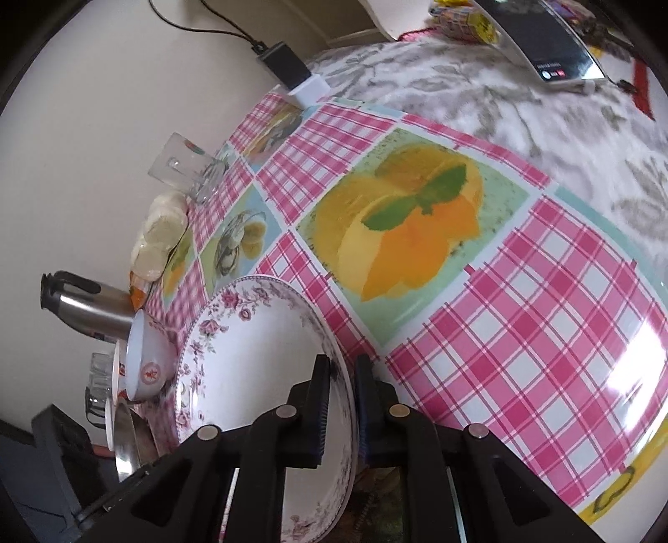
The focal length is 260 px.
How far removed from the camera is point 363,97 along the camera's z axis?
0.20m

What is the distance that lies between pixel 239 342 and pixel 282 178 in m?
0.16

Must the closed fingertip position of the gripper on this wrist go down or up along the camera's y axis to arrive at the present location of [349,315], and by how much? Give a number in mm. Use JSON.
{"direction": "up", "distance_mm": 25}

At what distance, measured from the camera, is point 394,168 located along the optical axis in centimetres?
15.3

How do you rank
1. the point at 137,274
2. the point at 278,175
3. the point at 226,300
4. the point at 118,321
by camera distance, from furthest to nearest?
1. the point at 118,321
2. the point at 137,274
3. the point at 278,175
4. the point at 226,300

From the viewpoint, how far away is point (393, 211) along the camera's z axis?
14.4 centimetres

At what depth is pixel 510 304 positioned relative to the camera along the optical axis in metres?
0.09

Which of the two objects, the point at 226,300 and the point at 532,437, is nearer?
the point at 532,437

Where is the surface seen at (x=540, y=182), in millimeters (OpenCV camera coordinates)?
(106, -59, 94)

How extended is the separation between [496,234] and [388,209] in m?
0.07

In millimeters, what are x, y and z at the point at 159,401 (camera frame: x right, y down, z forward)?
(-251, 150, 275)

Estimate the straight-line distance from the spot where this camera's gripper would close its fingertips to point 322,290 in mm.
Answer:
49

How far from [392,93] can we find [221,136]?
440 mm

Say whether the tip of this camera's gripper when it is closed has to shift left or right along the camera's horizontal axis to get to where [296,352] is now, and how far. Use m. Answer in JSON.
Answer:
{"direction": "left", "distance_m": 0.025}

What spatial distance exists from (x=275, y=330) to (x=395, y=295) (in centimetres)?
7.3

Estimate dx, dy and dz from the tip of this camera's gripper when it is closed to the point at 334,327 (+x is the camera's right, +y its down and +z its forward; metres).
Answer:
(-0.003, -0.018, 0.016)

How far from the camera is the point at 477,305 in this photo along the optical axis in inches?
4.06

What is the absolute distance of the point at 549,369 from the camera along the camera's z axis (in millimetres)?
74

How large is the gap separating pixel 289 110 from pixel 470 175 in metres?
0.30

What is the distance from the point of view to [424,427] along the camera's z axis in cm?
6.8

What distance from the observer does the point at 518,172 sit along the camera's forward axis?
0.338 feet

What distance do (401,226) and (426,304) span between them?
0.158ft

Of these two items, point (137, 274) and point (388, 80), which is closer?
point (388, 80)

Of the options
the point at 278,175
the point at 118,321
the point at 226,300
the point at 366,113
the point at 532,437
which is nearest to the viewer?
the point at 532,437

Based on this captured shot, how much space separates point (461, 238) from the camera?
116 millimetres

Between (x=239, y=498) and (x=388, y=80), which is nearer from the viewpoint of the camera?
(x=239, y=498)

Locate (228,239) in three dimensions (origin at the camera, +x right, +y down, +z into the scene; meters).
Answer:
(-0.118, -0.059, 0.254)
